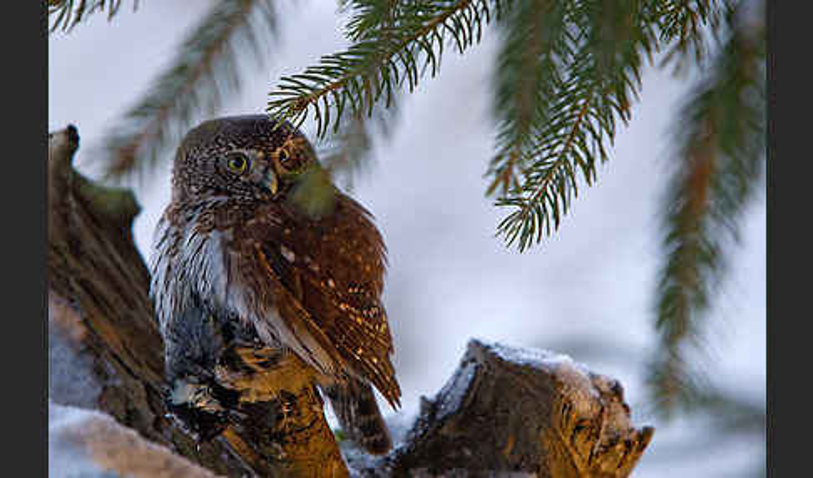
With point [127, 127] set to zero depth, the owl seen at [268, 273] sits at 10cm.
The distance of point [293, 284] from point [194, 167] is about 9cm.
In camera coordinates, point [194, 303] has a depth of 50cm.
The image puts point [293, 284] at a depth of 49cm.
Relative to the camera, point [194, 167] sits at a depth of 53cm.
In the real scene, point [127, 127] and the owl seen at [268, 273] are separated by 12cm, point to point.
